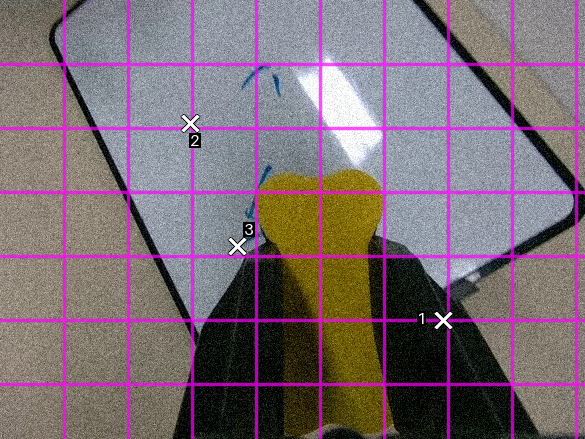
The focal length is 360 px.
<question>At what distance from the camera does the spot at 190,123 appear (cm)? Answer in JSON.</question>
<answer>{"estimate_cm": 22.2}</answer>
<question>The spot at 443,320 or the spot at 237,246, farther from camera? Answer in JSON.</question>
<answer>{"estimate": "spot at 237,246"}</answer>
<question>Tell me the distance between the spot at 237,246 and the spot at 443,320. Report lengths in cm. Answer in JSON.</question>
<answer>{"estimate_cm": 15.5}</answer>
